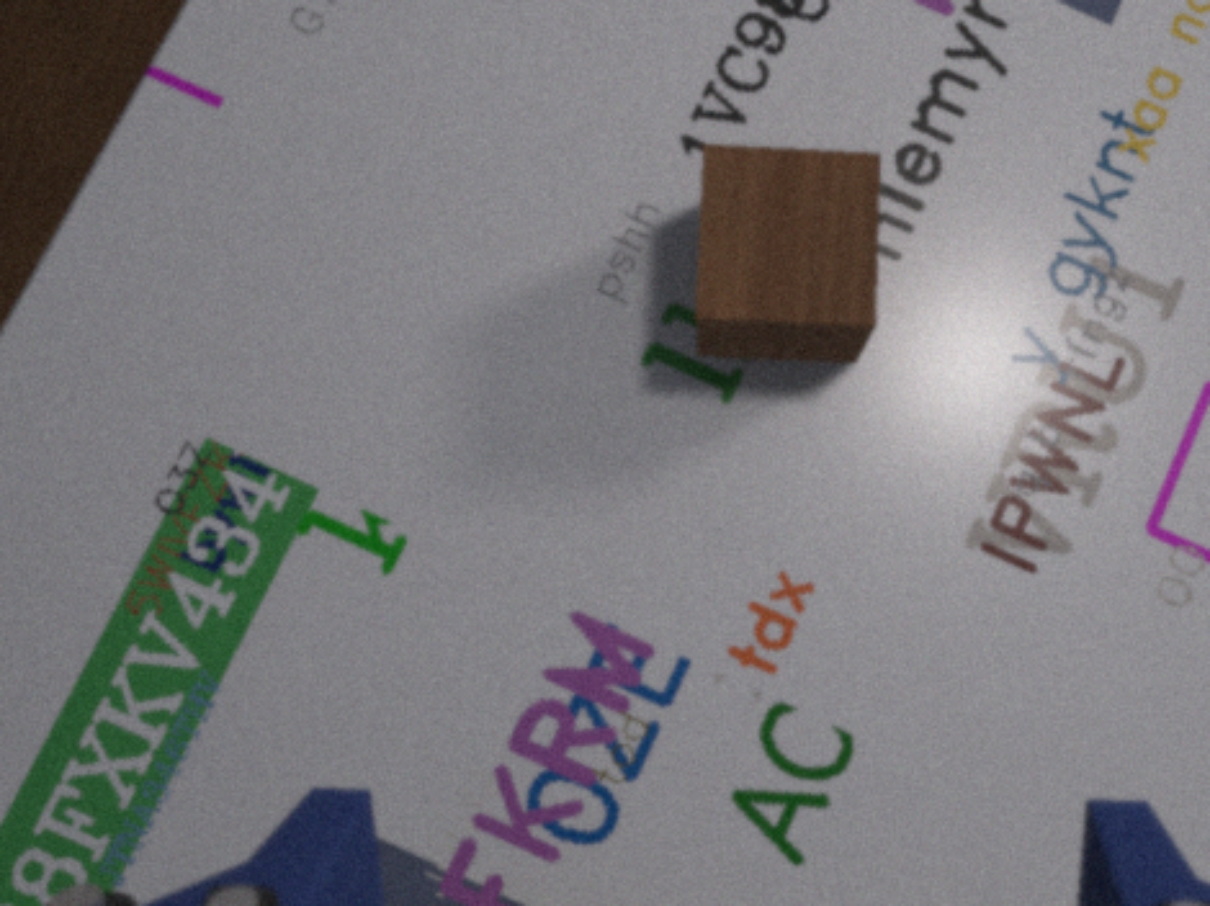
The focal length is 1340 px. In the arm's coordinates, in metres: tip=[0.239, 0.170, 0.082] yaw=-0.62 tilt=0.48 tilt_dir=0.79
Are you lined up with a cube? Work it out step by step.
Cube: pixel (786, 253)
Where the gripper would land: (716, 756)
Offset right in the image ≈ 0.012 m
Offset up in the image ≈ 0.107 m
Image right, in the arm's axes = (cos(yaw), sin(yaw)) = (cos(-0.62), sin(-0.62)) = (0.814, -0.581)
Image up, in the arm's axes = (-sin(yaw), cos(yaw)) = (0.581, 0.814)
Move = offset right · image right + offset up · image up = 0.012 · (0.814, -0.581) + 0.107 · (0.581, 0.814) = (0.072, 0.080) m
Goal = tip + move = (0.239, 0.170) + (0.072, 0.080) = (0.311, 0.250) m
Distance to move = √(0.072² + 0.080²) = 0.108 m
Lined up (within 0.02 m)? 0.108 ≥ 0.02, so no
